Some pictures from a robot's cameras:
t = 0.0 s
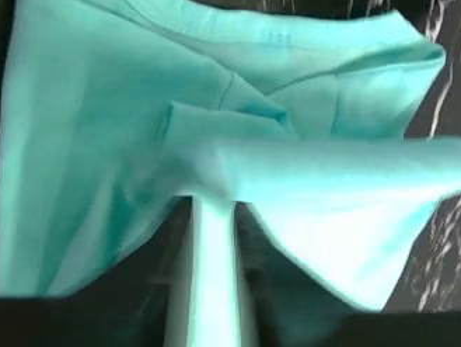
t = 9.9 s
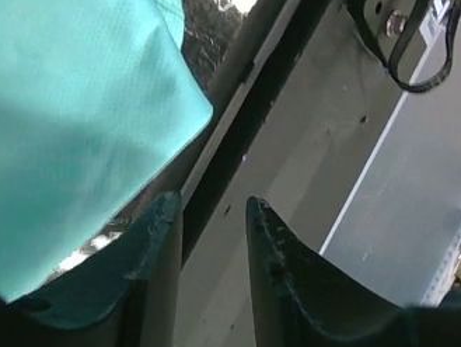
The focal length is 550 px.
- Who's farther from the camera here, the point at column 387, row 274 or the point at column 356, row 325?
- the point at column 387, row 274
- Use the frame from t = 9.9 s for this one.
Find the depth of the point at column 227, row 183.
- approx. 23.9 cm
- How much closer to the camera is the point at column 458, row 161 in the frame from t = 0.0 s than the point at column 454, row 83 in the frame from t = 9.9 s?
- 12.0 cm
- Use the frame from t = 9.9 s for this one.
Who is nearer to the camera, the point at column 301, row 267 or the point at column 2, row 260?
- the point at column 301, row 267
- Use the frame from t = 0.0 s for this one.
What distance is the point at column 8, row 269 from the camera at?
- approx. 20.3 cm
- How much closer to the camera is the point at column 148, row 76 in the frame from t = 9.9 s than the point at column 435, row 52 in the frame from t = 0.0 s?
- 16.0 cm
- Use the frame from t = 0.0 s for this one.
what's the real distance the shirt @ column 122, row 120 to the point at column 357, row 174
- approx. 10.1 cm
